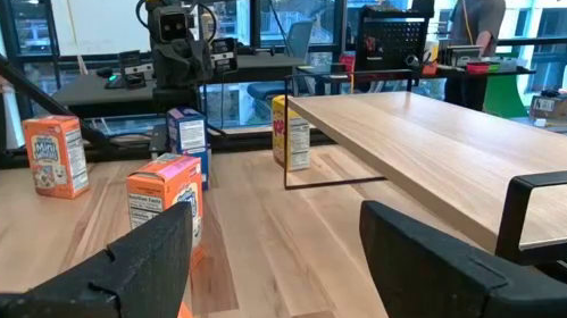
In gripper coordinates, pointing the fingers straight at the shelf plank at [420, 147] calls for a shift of 14.2 centimetres right and 5.2 centimetres down.
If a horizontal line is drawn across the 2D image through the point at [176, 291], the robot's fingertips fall above it.
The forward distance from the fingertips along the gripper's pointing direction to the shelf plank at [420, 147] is 20.7 centimetres.
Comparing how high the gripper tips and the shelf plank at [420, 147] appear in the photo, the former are lower.
